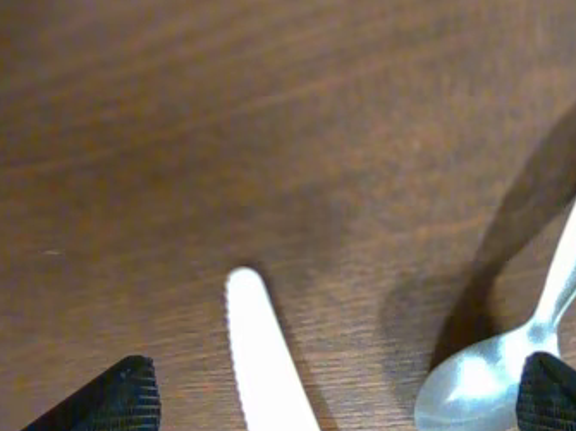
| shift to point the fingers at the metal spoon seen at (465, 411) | right 3.2 centimeters, down 4.2 centimeters |
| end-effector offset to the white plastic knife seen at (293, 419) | left 1.4 centimeters, down 6.0 centimeters, forward 4.5 centimeters |
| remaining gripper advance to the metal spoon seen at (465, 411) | 3.2 centimeters |
